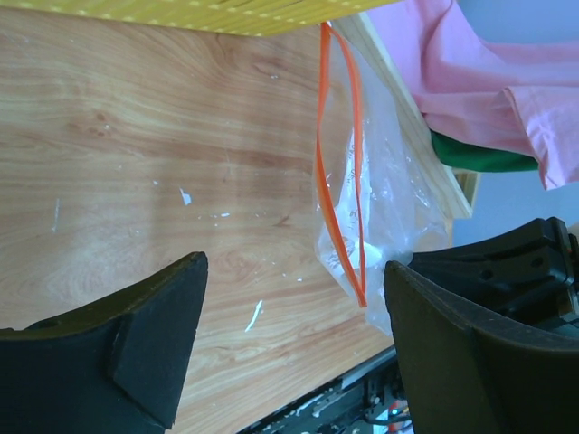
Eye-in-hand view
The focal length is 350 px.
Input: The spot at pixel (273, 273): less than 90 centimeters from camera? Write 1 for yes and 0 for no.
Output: 1
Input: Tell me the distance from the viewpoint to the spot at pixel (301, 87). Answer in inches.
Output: Estimated at 15.4 inches.
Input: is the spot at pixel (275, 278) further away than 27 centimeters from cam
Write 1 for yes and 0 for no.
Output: 1
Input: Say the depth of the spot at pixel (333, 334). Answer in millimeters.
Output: It's 447 millimeters away.
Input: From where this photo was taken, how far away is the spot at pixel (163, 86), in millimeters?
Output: 274 millimeters.
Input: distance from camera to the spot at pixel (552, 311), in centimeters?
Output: 23.0 centimeters or so.
